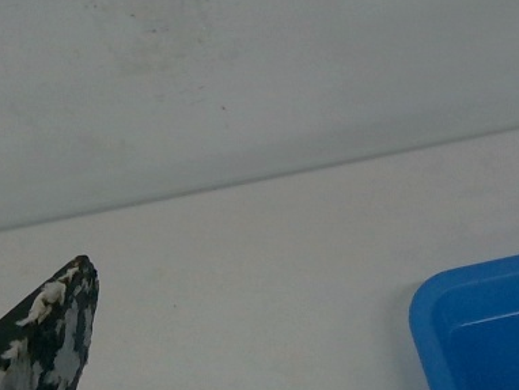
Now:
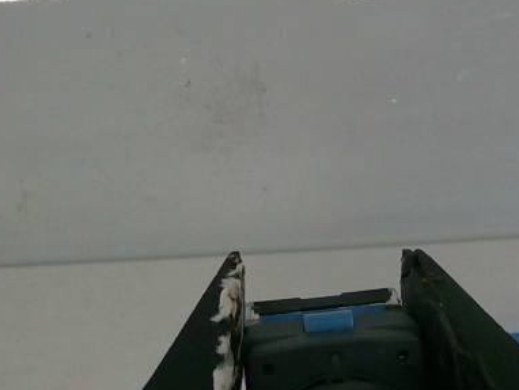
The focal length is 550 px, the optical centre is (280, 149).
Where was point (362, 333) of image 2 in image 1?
moved
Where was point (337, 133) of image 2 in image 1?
[302, 25]
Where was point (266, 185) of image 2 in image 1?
[225, 103]
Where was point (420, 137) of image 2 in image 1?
[408, 16]
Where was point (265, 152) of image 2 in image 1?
[216, 63]
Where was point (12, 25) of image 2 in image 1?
out of view
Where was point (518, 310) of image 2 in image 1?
out of view
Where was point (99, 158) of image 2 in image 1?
[14, 99]
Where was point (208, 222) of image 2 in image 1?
[163, 158]
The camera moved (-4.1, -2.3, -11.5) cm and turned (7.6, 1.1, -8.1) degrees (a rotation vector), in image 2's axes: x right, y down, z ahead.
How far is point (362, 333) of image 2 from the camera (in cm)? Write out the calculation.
In image 1: it moved, so can't triangulate
Estimated depth ≈ 8.5 cm
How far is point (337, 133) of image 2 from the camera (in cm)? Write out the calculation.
In image 1: (302, 25)
Lens distortion: small
Corrected for the turn = (302, 25) rotated by (-7.6, -1.1, 8.1) degrees = (303, 103)
Parallax in x = 303 - 337 = -34 px
Pixels from centre = 303 - 280 = 23 px
Depth = (focal length * move right - pixels from centre * move ahead) / parallax = (550 * (-4.1) - 23 * (-11.5)) / (-34) = (-2255 - (-264.5)) / (-34) = -1990.5 / (-34) = 58.5 cm
